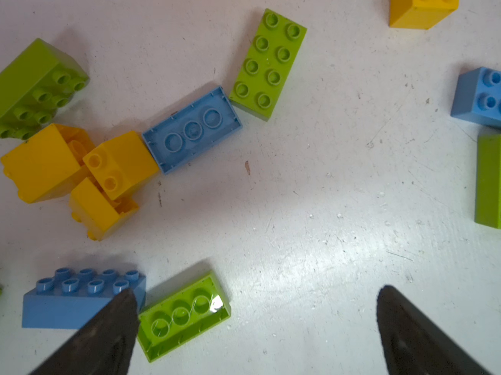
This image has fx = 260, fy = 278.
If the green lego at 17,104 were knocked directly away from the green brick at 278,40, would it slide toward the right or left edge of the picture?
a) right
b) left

b

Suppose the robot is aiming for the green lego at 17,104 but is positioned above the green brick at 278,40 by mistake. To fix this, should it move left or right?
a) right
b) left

b

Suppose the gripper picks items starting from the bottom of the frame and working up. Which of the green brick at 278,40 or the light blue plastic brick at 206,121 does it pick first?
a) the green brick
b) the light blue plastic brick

b

